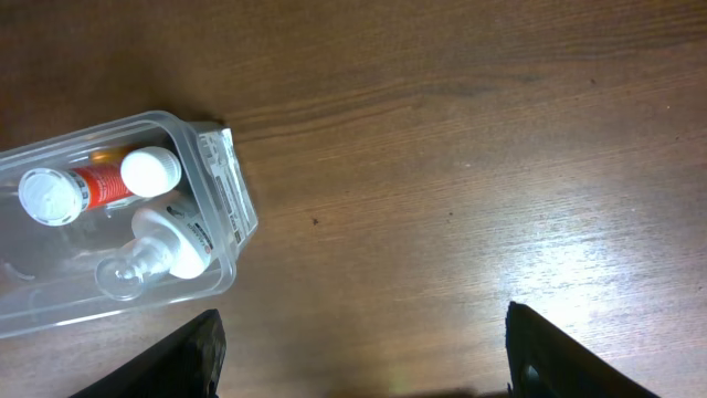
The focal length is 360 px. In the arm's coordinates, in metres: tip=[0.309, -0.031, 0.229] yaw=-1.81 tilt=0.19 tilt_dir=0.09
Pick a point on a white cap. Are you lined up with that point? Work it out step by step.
White cap: at (150, 167)
Where the gripper would land: (368, 171)
Gap right in the picture ~ -0.132 m
Gap up in the picture ~ 0.020 m
Picture right, in the arm's axes = (cos(yaw), sin(yaw)) = (cos(-1.81), sin(-1.81)) = (-0.237, -0.972)
Picture up, in the arm's axes = (-sin(yaw), cos(yaw)) = (0.972, -0.237)
Move = gap right * picture right + gap up * picture up = -0.132 * (-0.237, -0.972) + 0.020 * (0.972, -0.237) = (0.051, 0.124) m
Goal = tip + move = (0.309, -0.031) + (0.051, 0.124) = (0.360, 0.093) m
Length of the move = sqrt(0.051**2 + 0.124**2) = 0.134 m
Lined up (within 0.02 m)? 0.134 >= 0.02, so no
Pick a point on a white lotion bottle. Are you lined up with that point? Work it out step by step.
White lotion bottle: at (170, 248)
Where the gripper would land: (368, 171)
Gap right in the picture ~ -0.129 m
Gap up in the picture ~ -0.036 m
Picture right, in the arm's axes = (cos(yaw), sin(yaw)) = (cos(-1.81), sin(-1.81)) = (-0.237, -0.972)
Picture up, in the arm's axes = (-sin(yaw), cos(yaw)) = (0.972, -0.237)
Move = gap right * picture right + gap up * picture up = -0.129 * (-0.237, -0.972) + (-0.036) * (0.972, -0.237) = (-0.004, 0.134) m
Goal = tip + move = (0.309, -0.031) + (-0.004, 0.134) = (0.305, 0.103) m
Length of the move = sqrt((-0.004)**2 + 0.134**2) = 0.134 m
Lined up (within 0.02 m)? 0.134 >= 0.02, so no
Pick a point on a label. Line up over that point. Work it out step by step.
Label: at (104, 189)
Where the gripper would land: (368, 171)
Gap right in the picture ~ -0.161 m
Gap up in the picture ~ 0.007 m (as if seen from straight overhead; perspective puts the point's pixel below the landing spot)
Picture right, in the arm's axes = (cos(yaw), sin(yaw)) = (cos(-1.81), sin(-1.81)) = (-0.237, -0.972)
Picture up, in the arm's axes = (-sin(yaw), cos(yaw)) = (0.972, -0.237)
Move = gap right * picture right + gap up * picture up = -0.161 * (-0.237, -0.972) + 0.007 * (0.972, -0.237) = (0.045, 0.155) m
Goal = tip + move = (0.309, -0.031) + (0.045, 0.155) = (0.354, 0.124) m
Length of the move = sqrt(0.045**2 + 0.155**2) = 0.161 m
Lined up to begin with (within 0.02 m)? 0.161 >= 0.02, so no
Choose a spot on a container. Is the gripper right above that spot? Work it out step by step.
Container: at (52, 296)
Where the gripper would land: (368, 171)
Gap right in the picture ~ -0.345 m
Gap up in the picture ~ -0.147 m
Picture right, in the arm's axes = (cos(yaw), sin(yaw)) = (cos(-1.81), sin(-1.81)) = (-0.237, -0.972)
Picture up, in the arm's axes = (-sin(yaw), cos(yaw)) = (0.972, -0.237)
Move = gap right * picture right + gap up * picture up = -0.345 * (-0.237, -0.972) + (-0.147) * (0.972, -0.237) = (-0.061, 0.370) m
Goal = tip + move = (0.309, -0.031) + (-0.061, 0.370) = (0.248, 0.339) m
Length of the move = sqrt((-0.061)**2 + 0.370**2) = 0.375 m
Lined up (within 0.02 m)? 0.375 >= 0.02, so no
